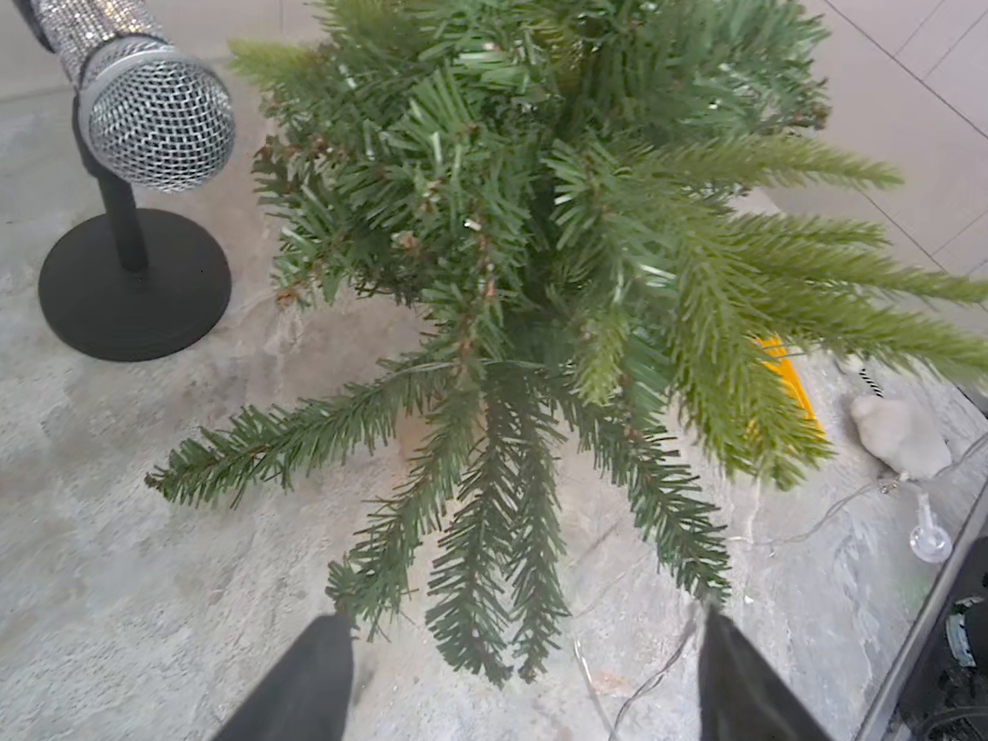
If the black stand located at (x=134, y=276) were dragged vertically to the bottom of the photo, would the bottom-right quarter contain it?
No
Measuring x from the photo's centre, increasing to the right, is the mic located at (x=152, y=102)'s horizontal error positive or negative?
Negative
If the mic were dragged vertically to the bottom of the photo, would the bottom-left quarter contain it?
Yes
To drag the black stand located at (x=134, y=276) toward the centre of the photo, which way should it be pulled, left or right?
Right
